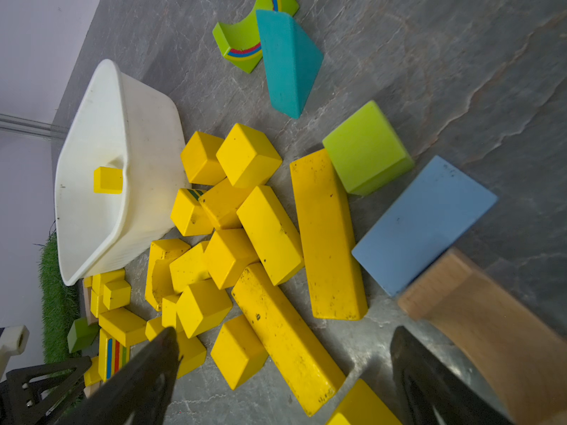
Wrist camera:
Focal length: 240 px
(1) Seen from the camera, does reaching the yellow cube located at (248, 157) from its left put the hand between the blue block located at (444, 201) and the yellow cube located at (248, 157)? Format: JSON
Solution: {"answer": "no"}
(2) Would the test x < width / 2 evaluate to true for the green cube located at (369, 154)? Format: JSON
Solution: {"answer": "no"}
(3) Which image direction, right or left, takes a centred tool toward the blue block located at (444, 201)? Format: JSON
Solution: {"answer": "right"}
(4) Moving the yellow cube located at (248, 157) and the blue block located at (444, 201) only sideways so that one eclipses the other as seen from the camera, which does the eclipsing, the yellow cube located at (248, 157) or the blue block located at (444, 201)? Format: JSON
Solution: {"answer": "the blue block"}
(5) Which way would a fan aimed from the green cube located at (369, 154) at the yellow cube located at (248, 157) push the air, right or left as seen by the camera? Format: JSON
Solution: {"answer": "left"}
